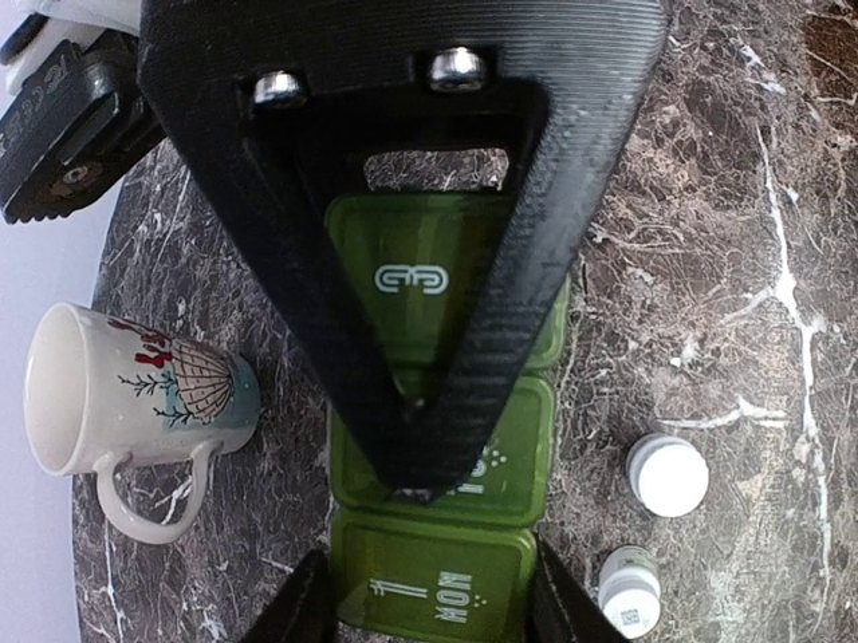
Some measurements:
1. One person says the bottle at (630, 588) is left of the mug at (121, 394) in the camera view; another says right. Which word did the mistaken person use: right or left?
left
2. If the bottle at (630, 588) and the mug at (121, 394) were both pushed leftward across the camera's view, which of the mug at (121, 394) or the bottle at (630, 588) would be in the lead?
the mug
3. If this photo were flipped upside down, would the mug at (121, 394) appear below the bottle at (630, 588)?
yes
